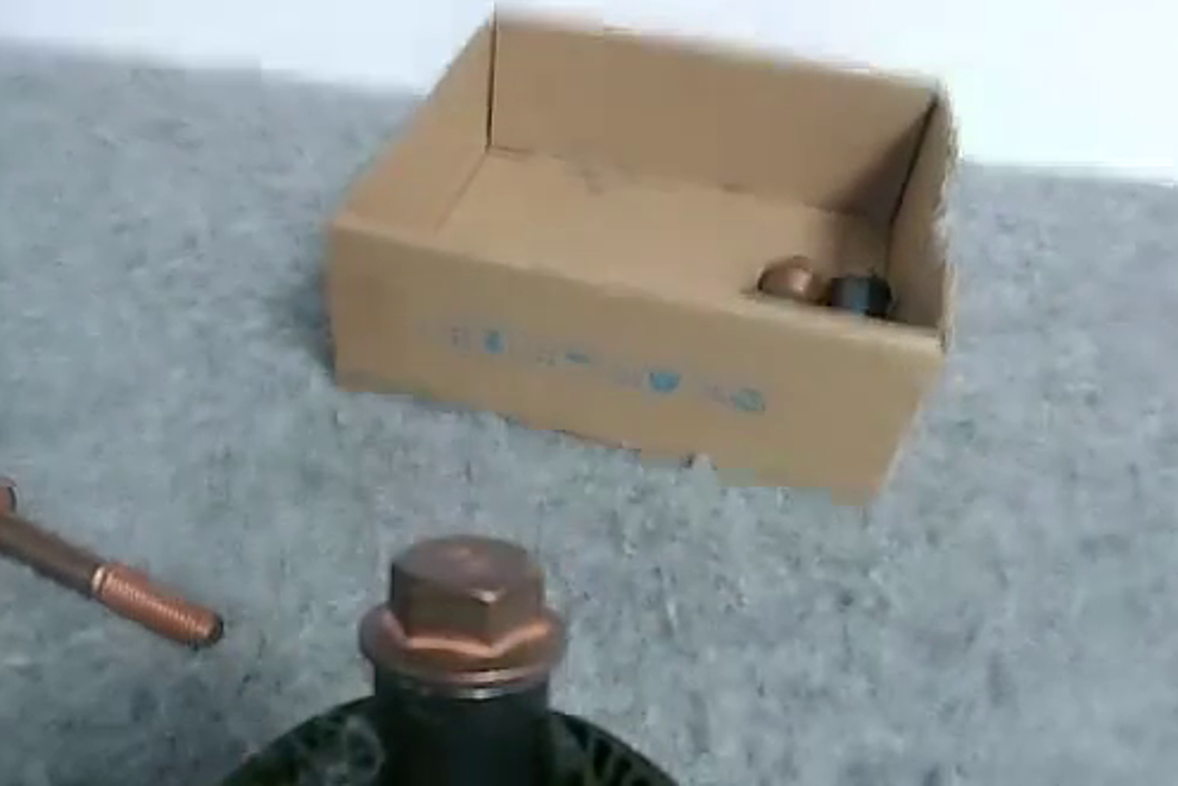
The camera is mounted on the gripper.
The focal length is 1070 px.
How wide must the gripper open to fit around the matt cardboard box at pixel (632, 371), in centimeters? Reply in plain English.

Side to side, the width of the matt cardboard box at pixel (632, 371) is about 15.8 cm.

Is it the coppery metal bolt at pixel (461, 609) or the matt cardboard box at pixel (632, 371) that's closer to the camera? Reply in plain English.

Of the coppery metal bolt at pixel (461, 609) and the matt cardboard box at pixel (632, 371), the shallower in depth is the coppery metal bolt.

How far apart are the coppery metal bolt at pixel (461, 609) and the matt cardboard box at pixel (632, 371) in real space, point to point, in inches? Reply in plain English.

The direct distance between the coppery metal bolt at pixel (461, 609) and the matt cardboard box at pixel (632, 371) works out to 6.9 in.

